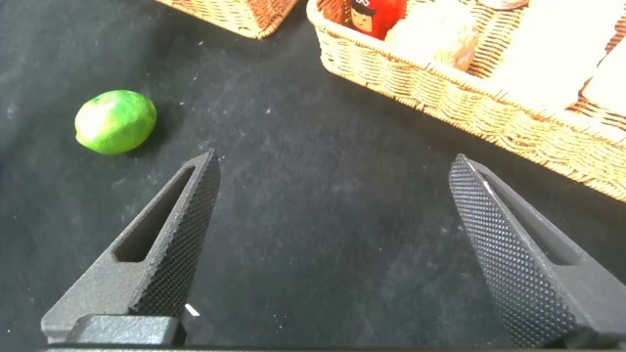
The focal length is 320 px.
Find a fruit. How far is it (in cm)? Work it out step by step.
Position in the image: (115, 121)
Edges: (115, 90), (115, 154)
Apparent size = 154 - 90 = 64 px
True size ~ 6.9 cm
Depth = focal length * true size / apparent size = 320 * 6.9 / 64 = 34.5 cm
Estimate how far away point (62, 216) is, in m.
0.360
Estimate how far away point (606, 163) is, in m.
0.217
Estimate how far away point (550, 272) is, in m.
0.072
